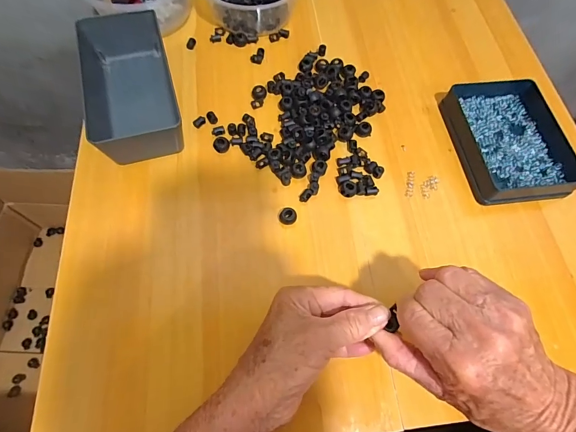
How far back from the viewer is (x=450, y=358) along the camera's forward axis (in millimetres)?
205

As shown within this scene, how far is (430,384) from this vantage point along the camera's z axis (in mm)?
236

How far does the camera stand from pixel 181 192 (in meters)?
0.366

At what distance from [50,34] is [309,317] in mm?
659

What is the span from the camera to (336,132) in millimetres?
400

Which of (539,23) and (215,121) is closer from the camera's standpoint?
(215,121)

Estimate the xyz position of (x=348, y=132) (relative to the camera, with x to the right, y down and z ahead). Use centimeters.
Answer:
(6.9, -9.6, 39.3)

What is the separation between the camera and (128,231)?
345 millimetres

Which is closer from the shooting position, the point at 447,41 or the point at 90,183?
the point at 90,183

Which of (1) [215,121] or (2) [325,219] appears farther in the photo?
(1) [215,121]

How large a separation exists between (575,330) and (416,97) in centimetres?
30.5

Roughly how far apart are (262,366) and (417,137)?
1.051 ft

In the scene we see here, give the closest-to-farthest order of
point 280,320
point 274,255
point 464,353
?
point 464,353, point 280,320, point 274,255

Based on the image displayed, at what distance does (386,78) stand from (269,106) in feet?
0.531

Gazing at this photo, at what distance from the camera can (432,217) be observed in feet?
1.203

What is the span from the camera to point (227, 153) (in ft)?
1.285

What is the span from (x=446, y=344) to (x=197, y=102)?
36.7 cm

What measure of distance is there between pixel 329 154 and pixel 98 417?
323 mm

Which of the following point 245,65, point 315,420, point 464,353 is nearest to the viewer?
point 464,353

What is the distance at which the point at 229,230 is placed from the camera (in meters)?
0.350

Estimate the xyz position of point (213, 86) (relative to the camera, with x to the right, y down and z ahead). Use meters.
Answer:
(-0.094, -0.164, 0.432)

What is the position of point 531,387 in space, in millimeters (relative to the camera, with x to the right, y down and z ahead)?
(148, 104, 209)

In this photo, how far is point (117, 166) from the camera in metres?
0.383
